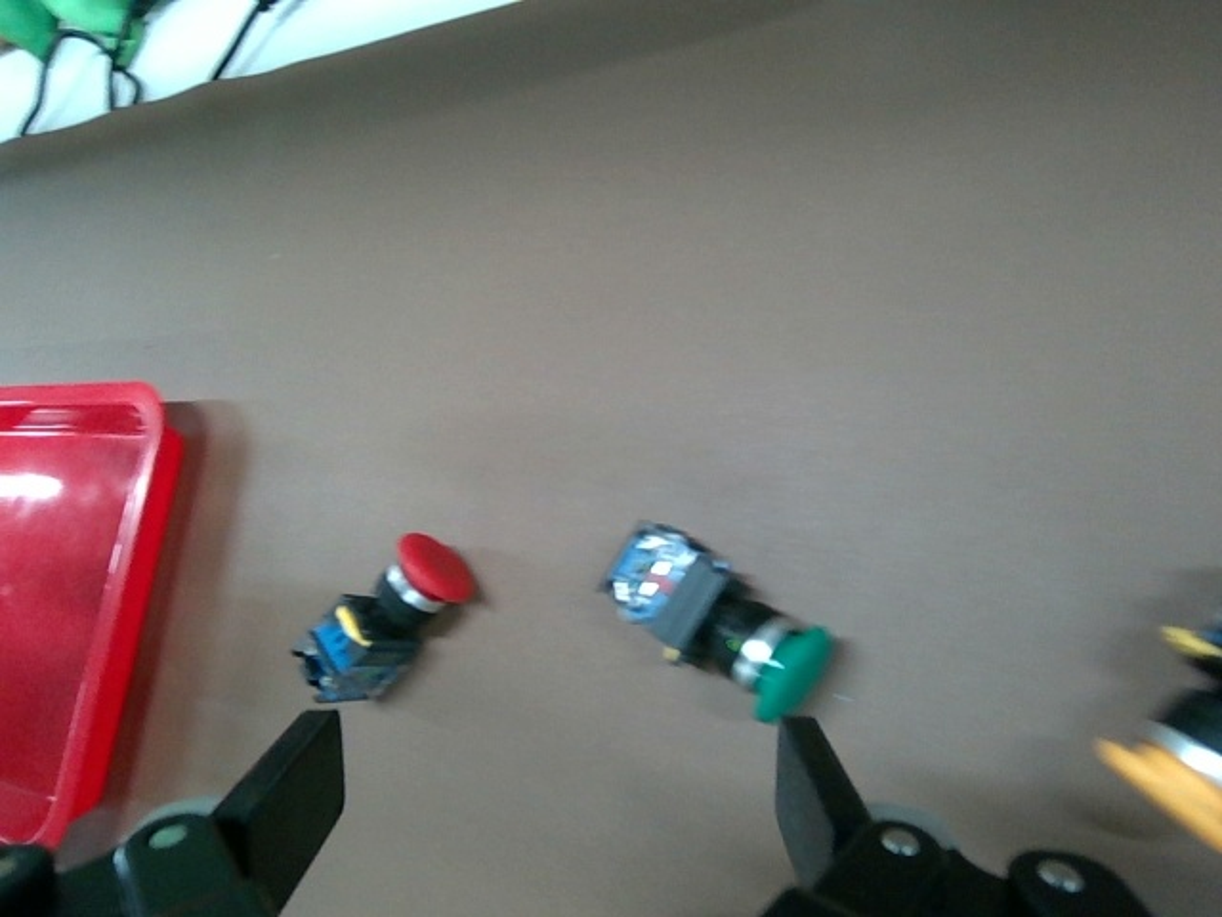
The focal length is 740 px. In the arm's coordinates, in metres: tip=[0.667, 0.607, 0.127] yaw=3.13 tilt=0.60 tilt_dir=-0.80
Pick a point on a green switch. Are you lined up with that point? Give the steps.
Green switch: pixel (736, 640)
Where the gripper would land, going straight down: (734, 710)
Error right in the image ~ 0.012 m
Error up in the image ~ 0.023 m
Image right, in the arm's axes = (cos(yaw), sin(yaw)) = (cos(3.13), sin(3.13)) = (-1.000, 0.012)
Image up, in the arm's axes = (-sin(yaw), cos(yaw)) = (-0.012, -1.000)
Move = error right * image right + error up * image up = 0.012 * (-1.000, 0.012) + 0.023 * (-0.012, -1.000) = (-0.012, -0.023) m
Target = tip + move = (0.667, 0.607) + (-0.012, -0.023) = (0.655, 0.584) m
Length of the move = sqrt((-0.012)**2 + (-0.023)**2) = 0.026 m
Lined up (within 0.02 m)? 0.026 >= 0.02, so no
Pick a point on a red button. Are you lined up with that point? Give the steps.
Red button: pixel (392, 602)
Where the gripper would land, going straight down: (734, 710)
Error right in the image ~ -0.138 m
Error up in the image ~ 0.044 m
Image right, in the arm's axes = (cos(yaw), sin(yaw)) = (cos(3.13), sin(3.13)) = (-1.000, 0.012)
Image up, in the arm's axes = (-sin(yaw), cos(yaw)) = (-0.012, -1.000)
Move = error right * image right + error up * image up = -0.138 * (-1.000, 0.012) + 0.044 * (-0.012, -1.000) = (0.137, -0.046) m
Target = tip + move = (0.667, 0.607) + (0.137, -0.046) = (0.804, 0.561) m
Length of the move = sqrt(0.137**2 + (-0.046)**2) = 0.145 m
Lined up (within 0.02 m)? 0.145 >= 0.02, so no
